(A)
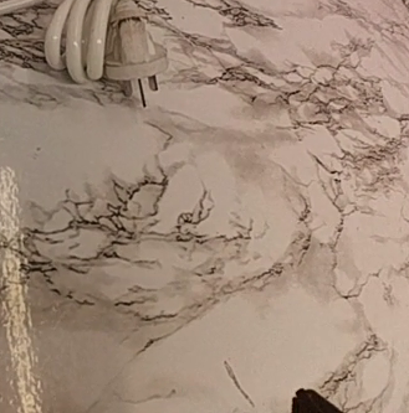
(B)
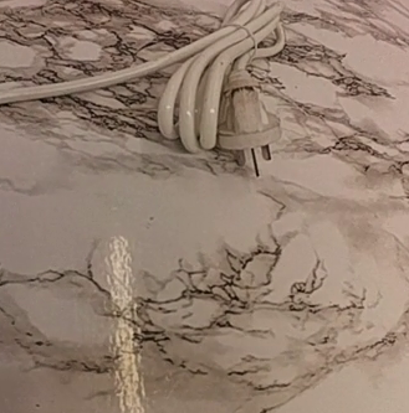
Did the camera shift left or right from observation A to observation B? left
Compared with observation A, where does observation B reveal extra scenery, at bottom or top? top
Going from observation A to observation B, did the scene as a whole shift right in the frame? yes
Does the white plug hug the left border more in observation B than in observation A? no
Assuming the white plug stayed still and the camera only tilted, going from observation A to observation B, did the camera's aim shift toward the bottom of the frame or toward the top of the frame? toward the top of the frame
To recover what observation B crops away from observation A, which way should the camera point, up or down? down
